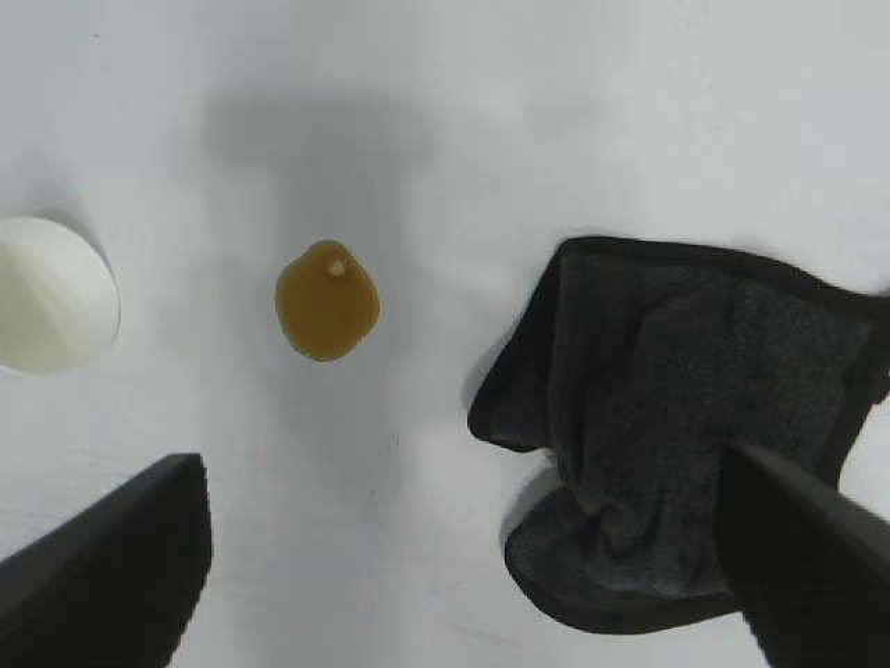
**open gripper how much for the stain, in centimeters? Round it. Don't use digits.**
four centimetres

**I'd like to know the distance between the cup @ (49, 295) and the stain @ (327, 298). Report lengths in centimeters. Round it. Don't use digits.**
fourteen centimetres

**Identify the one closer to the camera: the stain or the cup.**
the stain

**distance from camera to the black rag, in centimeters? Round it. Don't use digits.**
twenty-one centimetres

